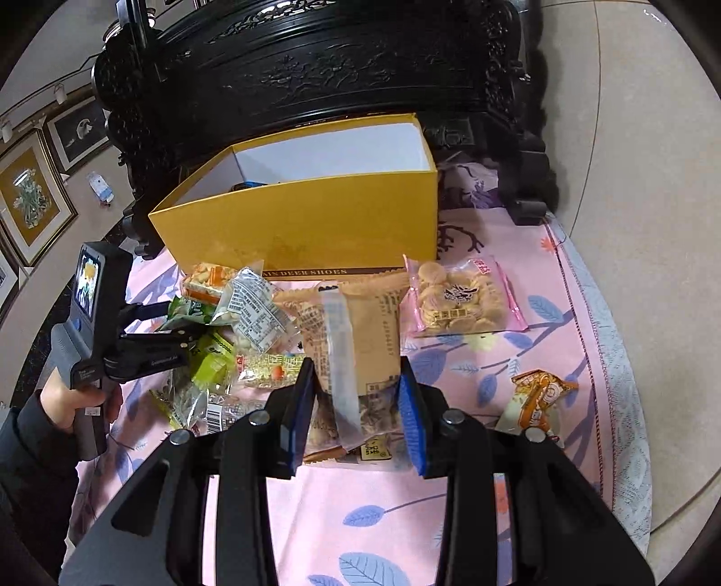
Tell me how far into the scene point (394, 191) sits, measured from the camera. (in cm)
About 21 cm from the camera.

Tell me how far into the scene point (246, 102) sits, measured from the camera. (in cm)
The depth is 39 cm.

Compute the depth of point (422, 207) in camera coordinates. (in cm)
That's 22 cm.

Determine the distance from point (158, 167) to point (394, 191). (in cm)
About 52 cm, straight-line.

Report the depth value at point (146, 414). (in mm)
213 mm.

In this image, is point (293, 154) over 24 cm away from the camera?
yes

